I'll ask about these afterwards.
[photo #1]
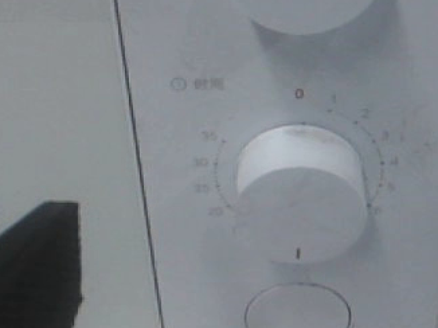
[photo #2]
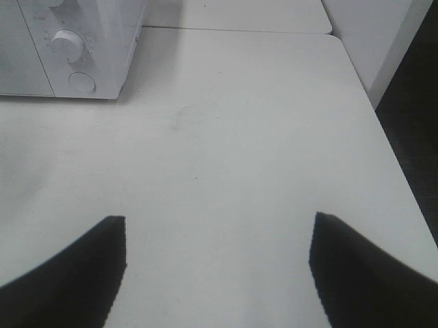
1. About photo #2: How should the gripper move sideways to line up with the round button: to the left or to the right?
left
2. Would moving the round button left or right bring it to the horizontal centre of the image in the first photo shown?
left
